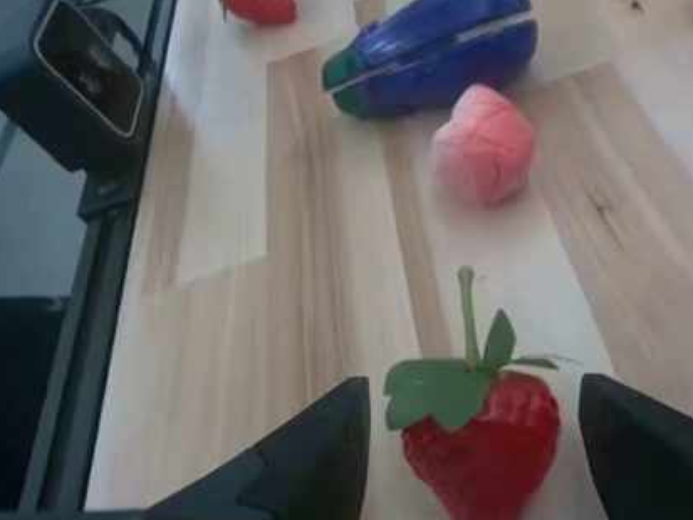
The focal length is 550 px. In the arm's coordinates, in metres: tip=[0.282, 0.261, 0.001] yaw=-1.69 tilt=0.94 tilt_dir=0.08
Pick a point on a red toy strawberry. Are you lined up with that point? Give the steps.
Red toy strawberry: pixel (477, 436)
Spot straight below the gripper: (478, 394)
Offset right in the picture ≈ 0.000 m
Offset up in the picture ≈ -0.011 m
Picture right, in the arm's axes = (cos(yaw), sin(yaw)) = (cos(-1.69), sin(-1.69)) = (-0.119, -0.993)
Picture up, in the arm's axes = (-sin(yaw), cos(yaw)) = (0.993, -0.119)
Move = offset right × picture right + offset up × picture up = 0.000 × (-0.119, -0.993) + (-0.011) × (0.993, -0.119) = (-0.011, 0.001) m
New position = tip + move = (0.282, 0.261) + (-0.011, 0.001) = (0.271, 0.262) m
Length of the move = √((-0.011)² + 0.001²) = 0.011 m
Lined up (within 0.02 m)? 0.011 < 0.02, so yes
